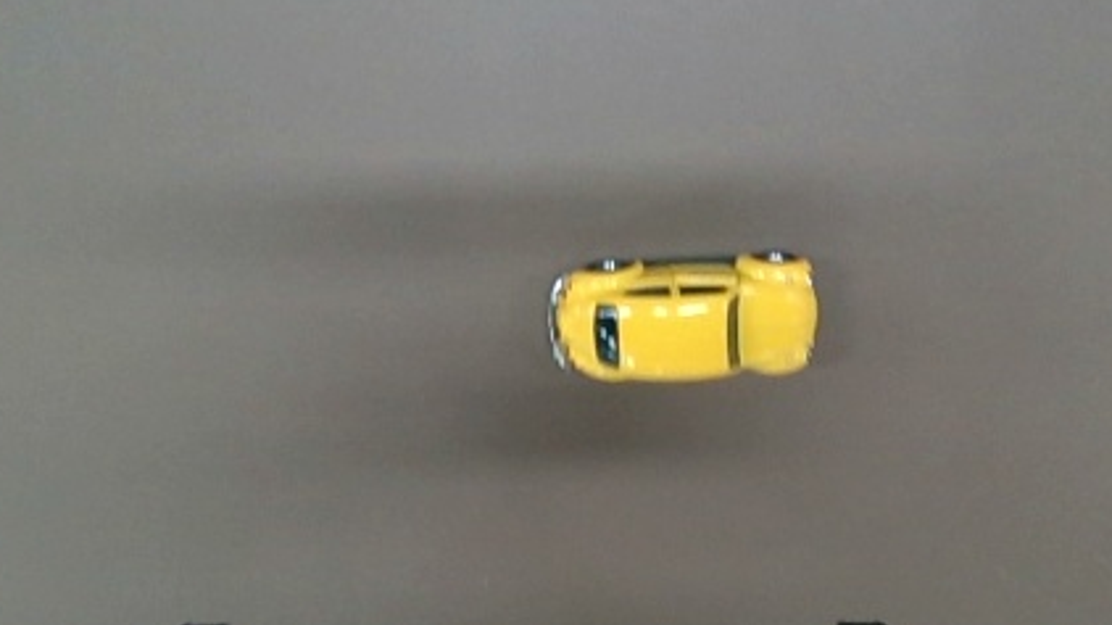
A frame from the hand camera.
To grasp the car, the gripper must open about five centimetres.
